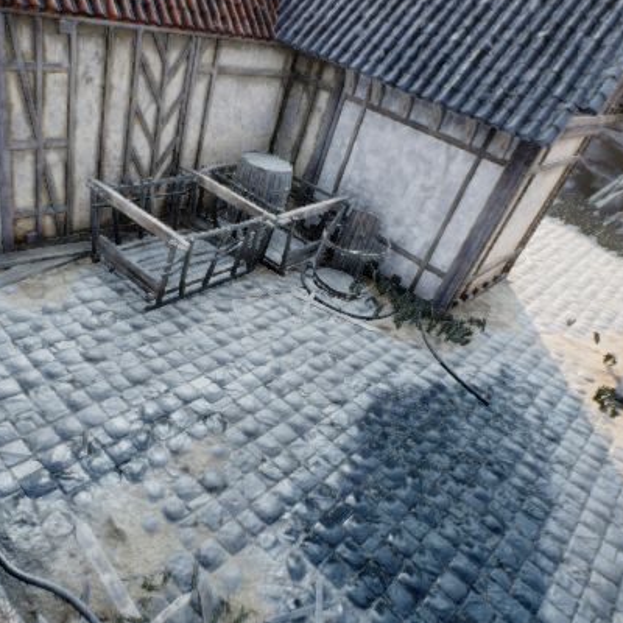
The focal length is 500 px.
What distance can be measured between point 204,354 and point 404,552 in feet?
9.69

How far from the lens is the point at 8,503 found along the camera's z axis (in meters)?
3.63

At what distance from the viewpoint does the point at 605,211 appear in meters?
15.9

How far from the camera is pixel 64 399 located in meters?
4.62

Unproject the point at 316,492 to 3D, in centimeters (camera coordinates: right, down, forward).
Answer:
(3, 173, 476)

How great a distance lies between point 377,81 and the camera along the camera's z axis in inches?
277

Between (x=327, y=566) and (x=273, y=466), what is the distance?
103cm

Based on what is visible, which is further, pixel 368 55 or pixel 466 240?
pixel 466 240

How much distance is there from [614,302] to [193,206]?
8817 millimetres

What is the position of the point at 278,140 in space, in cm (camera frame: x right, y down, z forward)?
(-67, -314, 929)

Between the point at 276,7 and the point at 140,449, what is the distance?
696cm

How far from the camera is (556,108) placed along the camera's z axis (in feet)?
20.2

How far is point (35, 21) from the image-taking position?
498 centimetres

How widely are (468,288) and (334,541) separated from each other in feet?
17.3

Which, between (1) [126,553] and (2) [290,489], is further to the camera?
(2) [290,489]

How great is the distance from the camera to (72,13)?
5134mm

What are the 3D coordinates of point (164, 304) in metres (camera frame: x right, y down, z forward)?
(-1.92, -0.09, 6.24)

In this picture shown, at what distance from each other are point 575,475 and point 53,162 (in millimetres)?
7359

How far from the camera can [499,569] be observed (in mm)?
4777

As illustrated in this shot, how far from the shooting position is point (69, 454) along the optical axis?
13.7 feet

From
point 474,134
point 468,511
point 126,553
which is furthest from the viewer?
point 474,134

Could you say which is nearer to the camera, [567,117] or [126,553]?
[126,553]

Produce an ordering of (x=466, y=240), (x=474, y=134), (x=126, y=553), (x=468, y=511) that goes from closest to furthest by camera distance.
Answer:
(x=126, y=553), (x=468, y=511), (x=474, y=134), (x=466, y=240)
